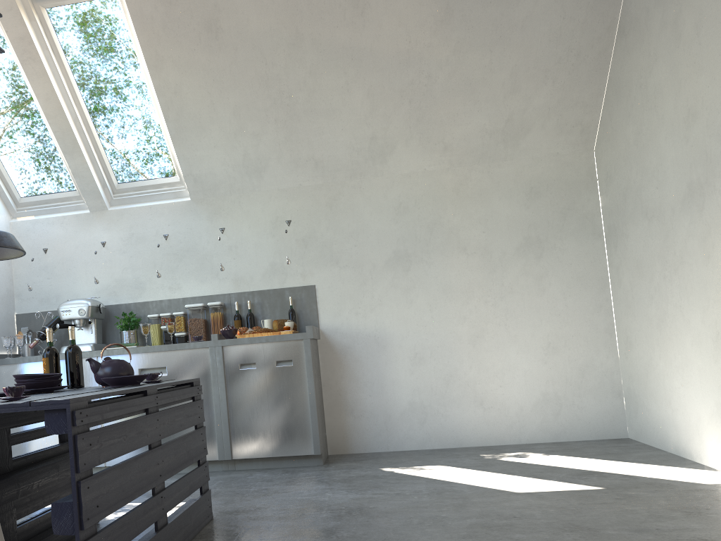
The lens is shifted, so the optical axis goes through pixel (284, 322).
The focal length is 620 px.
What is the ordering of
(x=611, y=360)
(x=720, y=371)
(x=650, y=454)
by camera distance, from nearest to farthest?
1. (x=720, y=371)
2. (x=650, y=454)
3. (x=611, y=360)

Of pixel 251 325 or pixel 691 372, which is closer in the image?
pixel 691 372

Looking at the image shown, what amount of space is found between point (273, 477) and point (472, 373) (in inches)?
75.8

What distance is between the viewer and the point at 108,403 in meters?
2.37

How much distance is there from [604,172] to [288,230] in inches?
103

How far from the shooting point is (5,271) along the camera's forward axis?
18.8ft

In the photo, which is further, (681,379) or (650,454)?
(650,454)

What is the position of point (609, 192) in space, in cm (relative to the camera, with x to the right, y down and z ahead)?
(257, -103, 486)

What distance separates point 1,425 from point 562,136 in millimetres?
4641

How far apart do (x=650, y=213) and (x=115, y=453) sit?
3852 mm

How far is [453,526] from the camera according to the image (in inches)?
116

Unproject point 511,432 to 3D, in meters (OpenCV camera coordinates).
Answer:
(1.87, 0.90, 5.09)

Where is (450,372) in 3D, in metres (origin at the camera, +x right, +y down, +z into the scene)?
(1.39, 0.41, 5.19)

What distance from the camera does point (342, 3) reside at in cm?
438

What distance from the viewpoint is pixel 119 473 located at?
92.1 inches

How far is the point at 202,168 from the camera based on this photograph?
5359 mm

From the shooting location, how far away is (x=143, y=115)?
5.23 m

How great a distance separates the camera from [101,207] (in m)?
5.70

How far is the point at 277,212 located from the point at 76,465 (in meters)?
3.77

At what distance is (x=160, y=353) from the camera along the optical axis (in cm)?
501

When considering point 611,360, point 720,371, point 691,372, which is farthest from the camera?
point 611,360

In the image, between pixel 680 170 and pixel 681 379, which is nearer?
pixel 680 170

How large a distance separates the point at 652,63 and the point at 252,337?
3.32 metres
